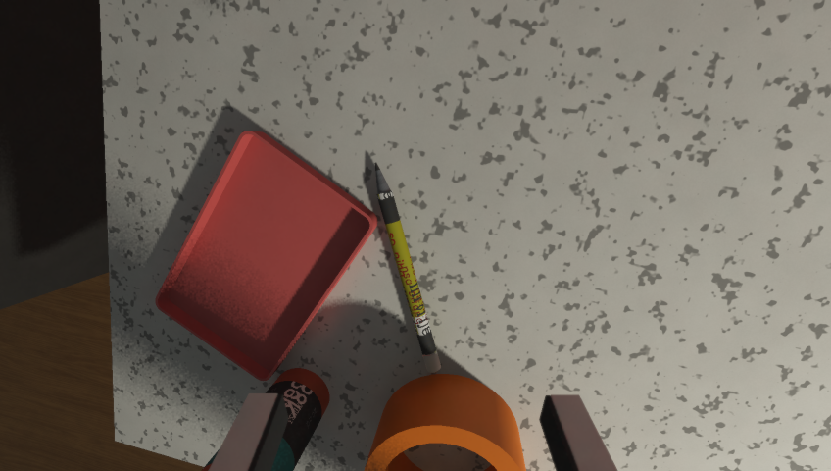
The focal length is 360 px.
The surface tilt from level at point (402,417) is 90°.
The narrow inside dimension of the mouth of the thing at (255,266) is 9.4 cm.
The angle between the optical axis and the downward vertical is 16°.
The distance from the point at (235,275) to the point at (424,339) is 13.8 cm.
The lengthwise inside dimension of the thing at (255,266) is 14.3 cm.
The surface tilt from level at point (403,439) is 0°.
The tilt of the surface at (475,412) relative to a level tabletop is 90°.
